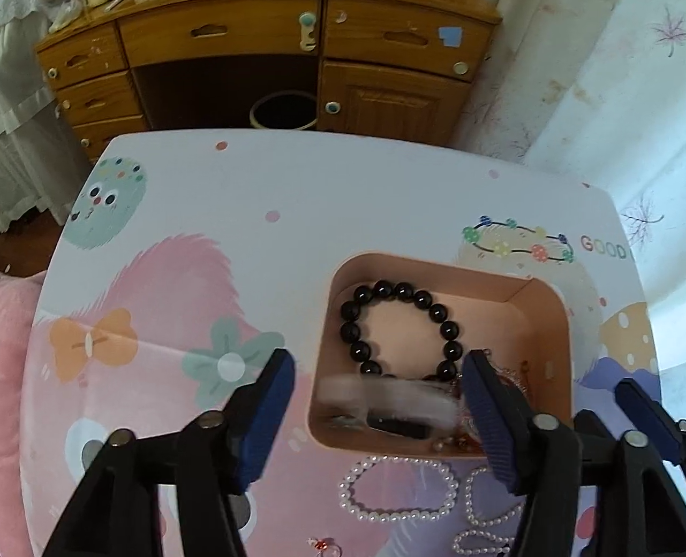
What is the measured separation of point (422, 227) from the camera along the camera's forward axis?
0.28 meters

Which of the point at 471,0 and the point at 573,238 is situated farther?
the point at 471,0

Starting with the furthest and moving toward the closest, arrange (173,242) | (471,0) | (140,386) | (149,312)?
(471,0) > (173,242) > (149,312) > (140,386)

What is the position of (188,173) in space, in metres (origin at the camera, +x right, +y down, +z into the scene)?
(-0.158, -0.105, 0.296)

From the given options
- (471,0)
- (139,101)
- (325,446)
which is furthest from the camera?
(139,101)

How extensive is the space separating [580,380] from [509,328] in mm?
91

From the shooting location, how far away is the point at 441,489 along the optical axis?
0.633 feet

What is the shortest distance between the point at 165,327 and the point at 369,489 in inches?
7.58

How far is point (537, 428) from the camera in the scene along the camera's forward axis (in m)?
0.07

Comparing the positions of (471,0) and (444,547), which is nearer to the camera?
(444,547)

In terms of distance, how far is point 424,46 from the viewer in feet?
1.74

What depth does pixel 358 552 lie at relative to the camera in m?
0.17

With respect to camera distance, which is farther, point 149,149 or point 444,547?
point 149,149

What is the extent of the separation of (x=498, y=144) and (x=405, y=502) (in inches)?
23.13

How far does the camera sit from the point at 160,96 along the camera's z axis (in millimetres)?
732

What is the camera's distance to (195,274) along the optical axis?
0.25 meters

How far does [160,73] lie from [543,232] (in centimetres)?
96.3

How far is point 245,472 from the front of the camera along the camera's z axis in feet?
0.22

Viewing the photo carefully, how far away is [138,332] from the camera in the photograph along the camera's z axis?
22.9 cm

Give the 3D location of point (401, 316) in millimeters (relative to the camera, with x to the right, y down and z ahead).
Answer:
(44, 29, 246)

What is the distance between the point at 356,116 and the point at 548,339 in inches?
26.84

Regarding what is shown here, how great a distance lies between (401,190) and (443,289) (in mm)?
108

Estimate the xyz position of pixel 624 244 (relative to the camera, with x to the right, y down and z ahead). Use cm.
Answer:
(35.0, -4.2, 30.0)
